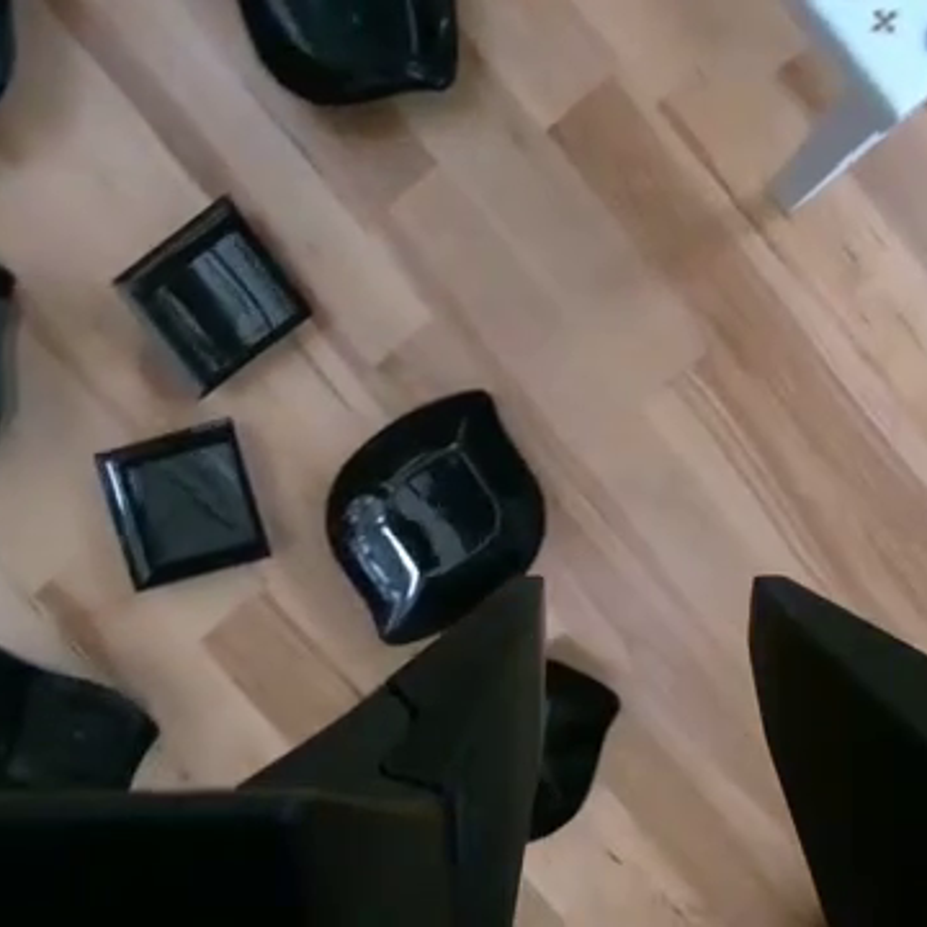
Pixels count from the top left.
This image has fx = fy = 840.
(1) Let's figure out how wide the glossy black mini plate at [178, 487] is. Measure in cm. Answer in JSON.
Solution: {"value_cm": 6.0}
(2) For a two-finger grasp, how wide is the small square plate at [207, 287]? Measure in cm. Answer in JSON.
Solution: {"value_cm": 6.0}
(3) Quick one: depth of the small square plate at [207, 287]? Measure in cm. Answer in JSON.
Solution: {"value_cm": 36.0}
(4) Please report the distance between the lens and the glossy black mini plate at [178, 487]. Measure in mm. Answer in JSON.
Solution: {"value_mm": 368}
